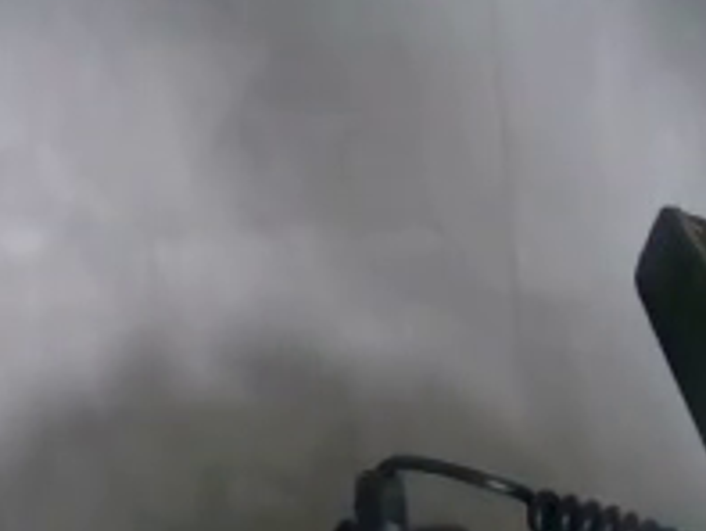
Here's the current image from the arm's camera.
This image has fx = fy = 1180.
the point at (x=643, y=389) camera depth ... 86.7 centimetres
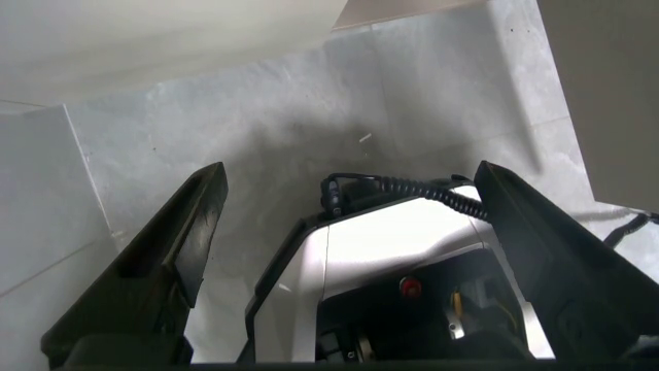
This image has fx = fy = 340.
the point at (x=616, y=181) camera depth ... 57.5 centimetres
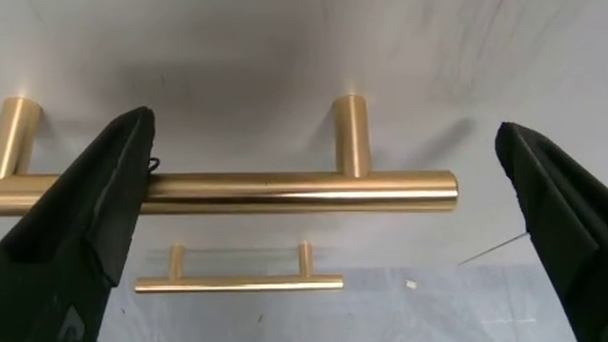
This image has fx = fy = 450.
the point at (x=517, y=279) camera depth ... 55.0 centimetres
